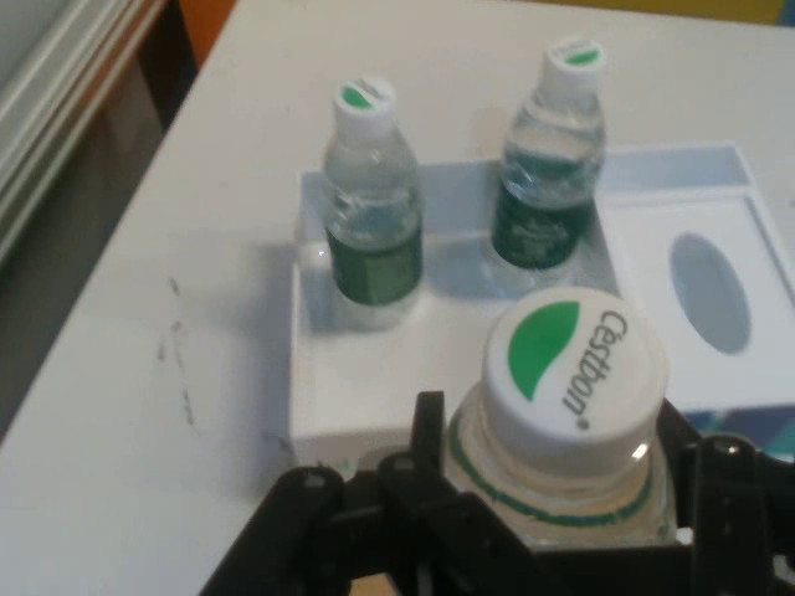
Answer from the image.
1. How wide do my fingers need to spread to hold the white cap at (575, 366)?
The white cap at (575, 366) measures 3.4 centimetres across.
